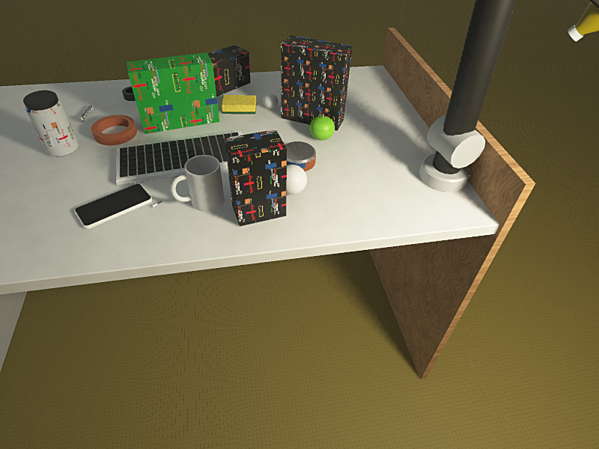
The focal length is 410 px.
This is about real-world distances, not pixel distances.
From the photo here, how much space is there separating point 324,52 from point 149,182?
0.500 m

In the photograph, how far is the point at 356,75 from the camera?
132.4 cm

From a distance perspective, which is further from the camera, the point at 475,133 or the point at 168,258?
the point at 475,133

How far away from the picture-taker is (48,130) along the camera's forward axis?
3.025 feet

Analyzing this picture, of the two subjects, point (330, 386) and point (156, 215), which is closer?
point (156, 215)

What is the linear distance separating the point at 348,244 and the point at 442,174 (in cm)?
28.5

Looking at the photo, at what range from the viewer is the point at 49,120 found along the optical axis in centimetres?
90.8

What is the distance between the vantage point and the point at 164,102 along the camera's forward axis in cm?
101.7

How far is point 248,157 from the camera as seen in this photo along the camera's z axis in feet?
2.373

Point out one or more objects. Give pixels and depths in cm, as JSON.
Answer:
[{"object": "keyboard", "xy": [167, 157], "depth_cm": 96.1}, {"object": "ball", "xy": [295, 179], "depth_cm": 86.1}, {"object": "mug", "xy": [202, 185], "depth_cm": 81.1}, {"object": "box", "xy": [174, 91], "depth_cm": 100.7}]

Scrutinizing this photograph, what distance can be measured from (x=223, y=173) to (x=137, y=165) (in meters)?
0.195

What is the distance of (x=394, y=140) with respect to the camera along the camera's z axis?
1068mm

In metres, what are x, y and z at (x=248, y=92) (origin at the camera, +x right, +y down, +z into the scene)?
(-0.152, -0.392, 1.225)

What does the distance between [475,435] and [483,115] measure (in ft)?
6.433

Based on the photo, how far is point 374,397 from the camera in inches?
51.72

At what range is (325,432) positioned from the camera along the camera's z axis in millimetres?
1237

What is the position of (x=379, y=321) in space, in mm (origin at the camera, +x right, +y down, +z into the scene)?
(291, 354, 1511)

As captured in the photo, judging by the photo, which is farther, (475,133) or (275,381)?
(275,381)
